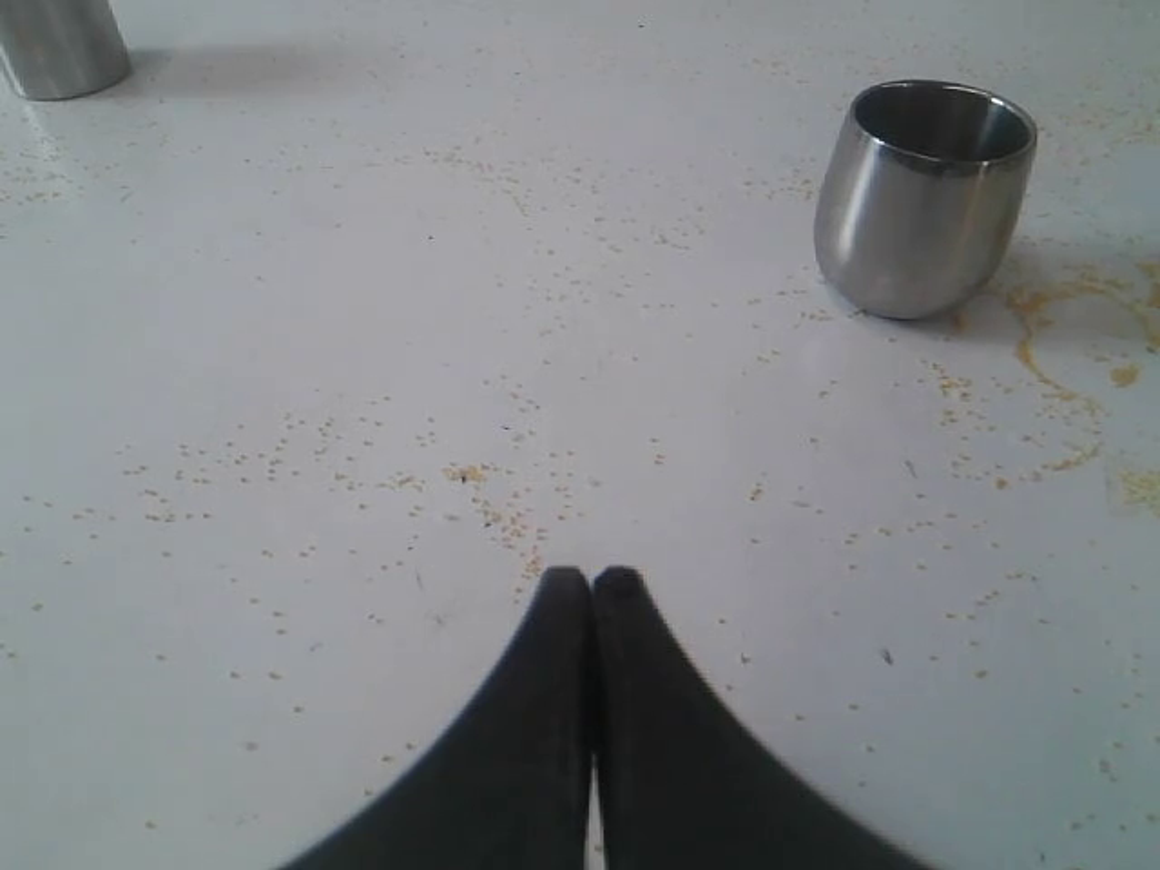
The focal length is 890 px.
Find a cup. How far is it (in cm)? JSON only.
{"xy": [923, 198], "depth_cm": 32.5}
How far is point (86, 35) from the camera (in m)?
0.513
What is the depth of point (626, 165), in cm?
47.2
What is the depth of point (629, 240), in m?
0.416
